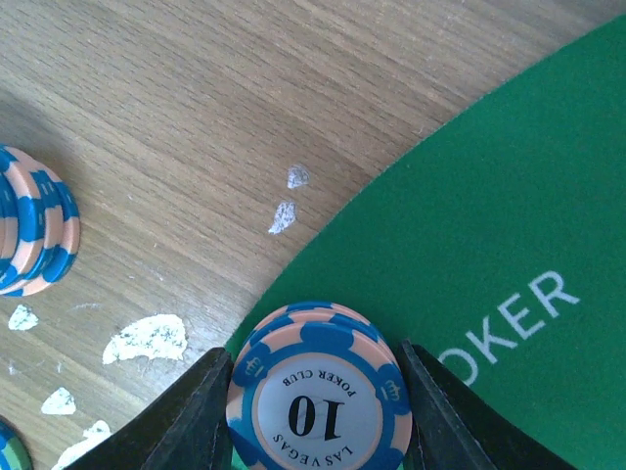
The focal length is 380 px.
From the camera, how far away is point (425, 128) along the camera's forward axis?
3.64 inches

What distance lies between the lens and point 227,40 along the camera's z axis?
9.6 cm

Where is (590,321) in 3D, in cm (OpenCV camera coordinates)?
(6.6, 2.0, 9.0)

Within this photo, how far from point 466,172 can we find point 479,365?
47mm

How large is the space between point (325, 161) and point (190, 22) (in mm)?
50

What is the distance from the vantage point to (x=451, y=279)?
0.093 meters

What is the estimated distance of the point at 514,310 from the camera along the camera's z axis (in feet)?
0.301

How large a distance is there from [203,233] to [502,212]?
7.5cm

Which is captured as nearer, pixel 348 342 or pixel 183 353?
pixel 348 342

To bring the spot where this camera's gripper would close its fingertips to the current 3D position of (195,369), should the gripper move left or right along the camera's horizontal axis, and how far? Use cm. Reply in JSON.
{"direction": "left", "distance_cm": 2.5}

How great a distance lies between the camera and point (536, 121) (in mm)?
88

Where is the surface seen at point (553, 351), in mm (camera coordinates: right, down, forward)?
(58, 28, 92)

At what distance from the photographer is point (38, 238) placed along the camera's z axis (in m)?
0.094

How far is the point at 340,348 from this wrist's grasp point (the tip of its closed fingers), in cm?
1.9

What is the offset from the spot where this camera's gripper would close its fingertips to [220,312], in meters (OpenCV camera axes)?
(-0.026, -0.012, 0.008)

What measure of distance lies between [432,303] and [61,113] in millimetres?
111

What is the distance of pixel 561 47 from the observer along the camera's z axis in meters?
0.087

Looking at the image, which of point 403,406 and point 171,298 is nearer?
point 403,406

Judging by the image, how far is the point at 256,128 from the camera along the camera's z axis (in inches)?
3.83

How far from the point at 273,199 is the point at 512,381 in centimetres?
7.5

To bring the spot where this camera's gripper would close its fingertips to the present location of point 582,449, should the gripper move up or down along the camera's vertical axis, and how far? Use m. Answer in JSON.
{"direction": "down", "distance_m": 0.019}

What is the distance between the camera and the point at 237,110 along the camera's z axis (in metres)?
0.097

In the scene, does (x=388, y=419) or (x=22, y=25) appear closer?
(x=388, y=419)

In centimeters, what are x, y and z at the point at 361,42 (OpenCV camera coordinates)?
(1.1, -4.7, 9.2)

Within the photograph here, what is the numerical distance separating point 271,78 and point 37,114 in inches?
2.61
